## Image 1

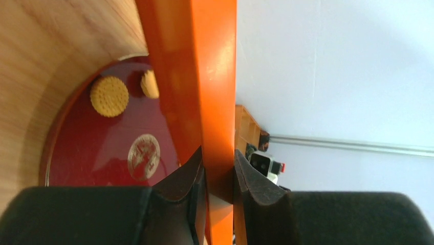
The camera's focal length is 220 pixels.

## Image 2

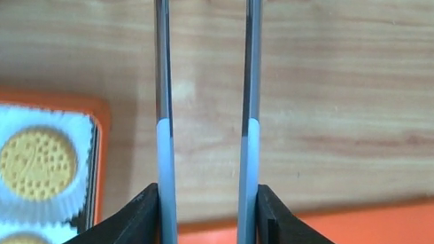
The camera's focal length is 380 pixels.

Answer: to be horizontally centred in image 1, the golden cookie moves right.
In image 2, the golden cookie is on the left.
